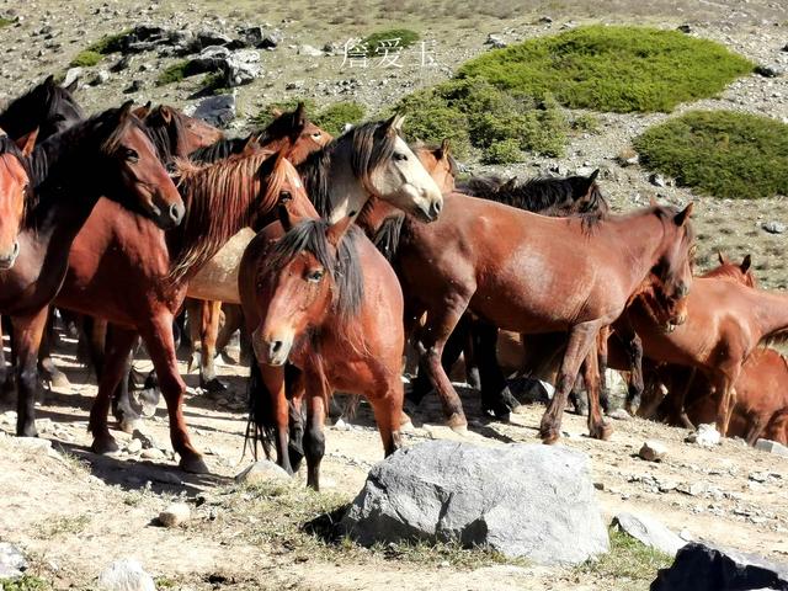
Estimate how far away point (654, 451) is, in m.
11.55
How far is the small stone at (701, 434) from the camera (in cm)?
1283.6
